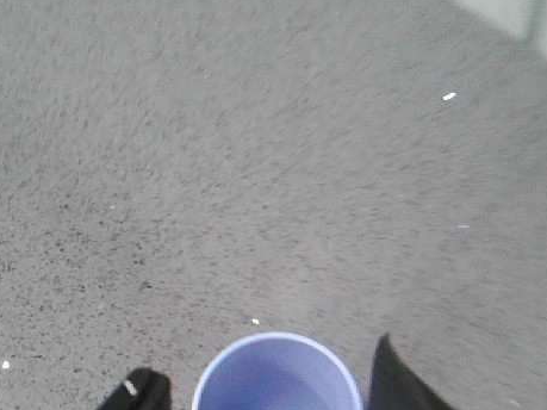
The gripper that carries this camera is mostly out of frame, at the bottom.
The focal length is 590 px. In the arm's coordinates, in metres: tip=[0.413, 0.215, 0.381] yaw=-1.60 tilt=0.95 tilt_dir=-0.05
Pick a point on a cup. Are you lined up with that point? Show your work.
Cup: at (237, 402)
Where the gripper would land if lowered vertically: below the image
Offset right in the image ≈ -0.012 m
Offset up in the image ≈ 0.071 m
Image right, in the arm's axes = (cos(yaw), sin(yaw)) = (cos(-1.60), sin(-1.60)) = (-0.029, -1.000)
Image up, in the arm's axes = (-sin(yaw), cos(yaw)) = (1.000, -0.029)
Move = offset right × image right + offset up × image up = -0.012 × (-0.029, -1.000) + 0.071 × (1.000, -0.029) = (0.071, 0.010) m
Target = tip + move = (0.413, 0.215) + (0.071, 0.010) = (0.484, 0.225) m
Length of the move = √(0.071² + 0.010²) = 0.072 m
Lined up (within 0.02 m)? 0.072 ≥ 0.02, so no
